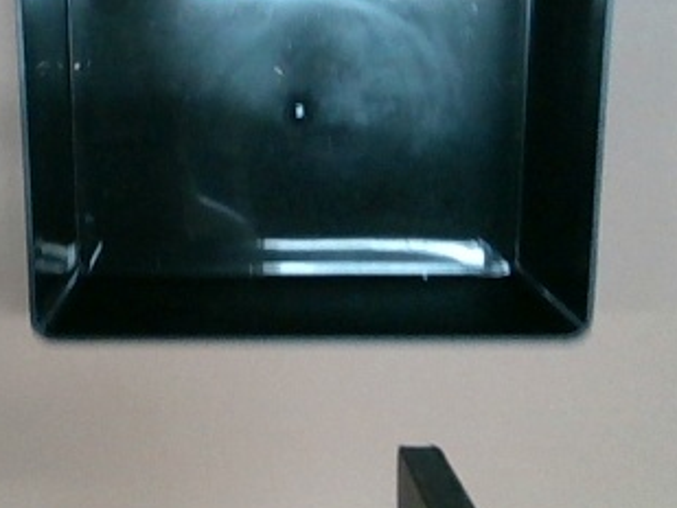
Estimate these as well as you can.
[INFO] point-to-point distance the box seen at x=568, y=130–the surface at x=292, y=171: 0.174 m
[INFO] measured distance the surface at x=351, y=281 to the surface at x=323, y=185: 0.068 m
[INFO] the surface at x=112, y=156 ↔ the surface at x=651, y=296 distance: 0.379 m
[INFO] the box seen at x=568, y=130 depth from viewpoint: 0.524 m
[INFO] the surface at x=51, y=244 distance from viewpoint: 0.511 m
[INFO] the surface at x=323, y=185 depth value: 0.577 m
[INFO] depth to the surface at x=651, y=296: 0.623 m
